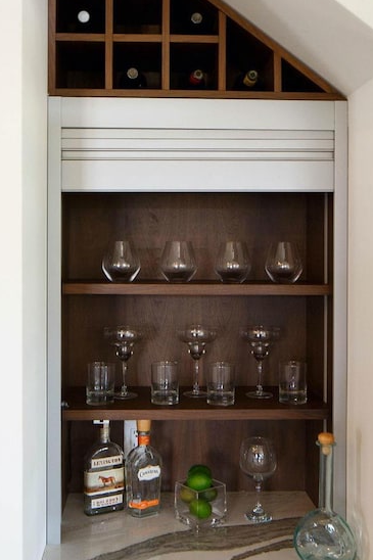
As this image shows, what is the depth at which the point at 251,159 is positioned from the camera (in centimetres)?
186

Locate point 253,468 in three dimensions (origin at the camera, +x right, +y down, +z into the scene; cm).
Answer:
(19, 52, 198)

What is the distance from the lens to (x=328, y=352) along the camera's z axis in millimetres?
1949

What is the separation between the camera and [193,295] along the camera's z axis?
2094 millimetres

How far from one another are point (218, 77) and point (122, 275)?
0.61 m

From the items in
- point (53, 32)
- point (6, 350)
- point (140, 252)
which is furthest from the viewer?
point (140, 252)

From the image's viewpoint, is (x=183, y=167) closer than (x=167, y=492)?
Yes

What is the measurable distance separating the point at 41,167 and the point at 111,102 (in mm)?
275

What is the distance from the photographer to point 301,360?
2.20 m

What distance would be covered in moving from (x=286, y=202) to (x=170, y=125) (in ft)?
1.76

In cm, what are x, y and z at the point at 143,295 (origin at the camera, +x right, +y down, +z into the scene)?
(-13, 5, 216)

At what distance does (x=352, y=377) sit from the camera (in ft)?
6.09

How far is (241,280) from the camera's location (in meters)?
2.00

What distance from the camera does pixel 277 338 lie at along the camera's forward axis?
211 centimetres

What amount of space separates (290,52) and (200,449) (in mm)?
1224

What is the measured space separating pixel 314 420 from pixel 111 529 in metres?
0.65

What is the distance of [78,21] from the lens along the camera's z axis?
191cm

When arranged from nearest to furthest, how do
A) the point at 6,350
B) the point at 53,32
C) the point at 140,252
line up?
the point at 6,350 < the point at 53,32 < the point at 140,252

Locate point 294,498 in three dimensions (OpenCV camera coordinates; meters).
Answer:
(0.33, 0.66, 2.19)

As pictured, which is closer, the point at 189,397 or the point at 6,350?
the point at 6,350

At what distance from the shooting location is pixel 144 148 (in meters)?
1.83

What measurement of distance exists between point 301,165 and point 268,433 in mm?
869
